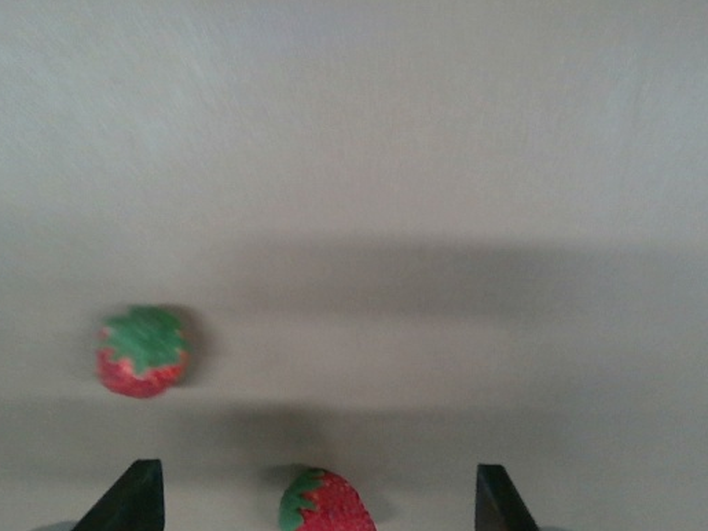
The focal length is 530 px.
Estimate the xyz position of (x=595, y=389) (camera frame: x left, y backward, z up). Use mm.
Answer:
(-106, -230, -55)

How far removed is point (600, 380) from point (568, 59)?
0.440ft

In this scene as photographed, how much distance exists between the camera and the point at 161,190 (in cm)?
20.3

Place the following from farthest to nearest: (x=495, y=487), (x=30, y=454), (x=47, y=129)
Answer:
(x=30, y=454) → (x=47, y=129) → (x=495, y=487)

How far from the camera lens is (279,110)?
201 mm

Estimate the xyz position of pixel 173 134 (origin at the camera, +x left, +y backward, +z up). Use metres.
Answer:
(0.067, -0.200, 0.049)

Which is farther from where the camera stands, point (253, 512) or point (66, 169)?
point (253, 512)

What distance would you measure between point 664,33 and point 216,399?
230 mm

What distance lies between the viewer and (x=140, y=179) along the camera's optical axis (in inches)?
7.94

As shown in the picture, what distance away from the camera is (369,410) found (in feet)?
0.73

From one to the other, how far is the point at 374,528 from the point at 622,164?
18.0cm

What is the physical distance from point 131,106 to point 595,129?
0.18 metres

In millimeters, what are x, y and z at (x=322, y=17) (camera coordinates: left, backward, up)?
(12, -196, 91)

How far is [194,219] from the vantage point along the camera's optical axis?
0.675 ft

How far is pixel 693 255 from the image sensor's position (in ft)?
0.73

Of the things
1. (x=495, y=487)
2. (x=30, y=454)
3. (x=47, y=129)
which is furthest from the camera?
(x=30, y=454)

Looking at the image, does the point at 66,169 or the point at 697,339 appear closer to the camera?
the point at 66,169

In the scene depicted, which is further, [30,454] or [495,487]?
[30,454]

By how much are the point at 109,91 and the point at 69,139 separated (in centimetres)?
2.3

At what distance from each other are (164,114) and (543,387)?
0.19 metres

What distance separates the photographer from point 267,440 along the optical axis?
0.732 feet

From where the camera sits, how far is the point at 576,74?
0.21m

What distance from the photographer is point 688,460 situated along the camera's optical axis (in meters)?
0.24
